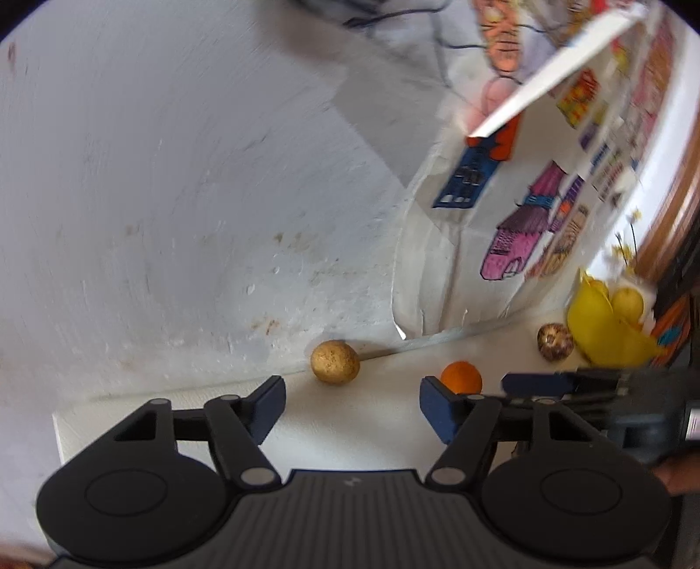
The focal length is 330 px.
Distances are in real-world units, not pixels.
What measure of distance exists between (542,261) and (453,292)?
15.3 cm

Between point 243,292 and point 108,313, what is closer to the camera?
point 108,313

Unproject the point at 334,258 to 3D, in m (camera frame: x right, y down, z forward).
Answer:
(-0.009, -0.022, 0.154)

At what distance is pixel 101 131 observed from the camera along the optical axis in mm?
64

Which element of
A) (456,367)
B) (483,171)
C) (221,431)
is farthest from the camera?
(456,367)

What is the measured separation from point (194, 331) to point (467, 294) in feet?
0.60

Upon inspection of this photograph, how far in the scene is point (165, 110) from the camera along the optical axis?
72 millimetres

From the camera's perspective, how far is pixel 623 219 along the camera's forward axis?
42.7cm

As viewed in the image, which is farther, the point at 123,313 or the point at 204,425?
the point at 123,313

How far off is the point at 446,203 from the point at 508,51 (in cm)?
9.4

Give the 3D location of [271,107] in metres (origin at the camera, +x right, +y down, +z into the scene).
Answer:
(-0.027, -0.065, 0.090)

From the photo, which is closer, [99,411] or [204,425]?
[204,425]

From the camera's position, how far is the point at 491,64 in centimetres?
11.4

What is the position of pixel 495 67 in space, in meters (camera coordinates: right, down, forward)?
(0.070, -0.116, 0.116)

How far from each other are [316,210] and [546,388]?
215 millimetres

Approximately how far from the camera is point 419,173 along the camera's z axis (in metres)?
0.14

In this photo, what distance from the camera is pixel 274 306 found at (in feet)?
0.50

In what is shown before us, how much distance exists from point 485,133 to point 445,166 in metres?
0.03

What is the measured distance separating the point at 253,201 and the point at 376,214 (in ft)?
0.20

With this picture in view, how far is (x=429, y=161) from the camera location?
141 mm

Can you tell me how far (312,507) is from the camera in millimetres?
49

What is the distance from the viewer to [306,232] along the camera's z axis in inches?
5.32

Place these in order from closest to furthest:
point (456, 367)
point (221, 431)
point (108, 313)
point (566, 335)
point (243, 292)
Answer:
point (221, 431)
point (108, 313)
point (243, 292)
point (456, 367)
point (566, 335)
